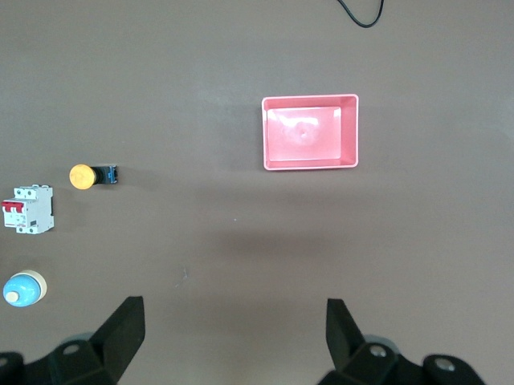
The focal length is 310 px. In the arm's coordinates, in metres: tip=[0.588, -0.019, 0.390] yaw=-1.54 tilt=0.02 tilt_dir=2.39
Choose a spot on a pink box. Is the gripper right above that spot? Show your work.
Pink box: at (309, 132)
Going straight down, the gripper lands at: (253, 198)
Error right in the picture ≈ 0.099 m
Error up in the picture ≈ 0.116 m
Picture right, in the arm's axes = (cos(yaw), sin(yaw)) = (cos(-1.54), sin(-1.54)) = (0.031, -1.000)
Picture up, in the arm's axes = (-sin(yaw), cos(yaw)) = (1.000, 0.031)
Move = error right · picture right + error up · picture up = 0.099 · (0.031, -1.000) + 0.116 · (1.000, 0.031) = (0.119, -0.095) m
Target = tip + move = (0.588, -0.019) + (0.119, -0.095) = (0.707, -0.114) m
Distance to move = √(0.119² + (-0.095)²) = 0.152 m
Lined up (within 0.02 m)? 0.152 ≥ 0.02, so no
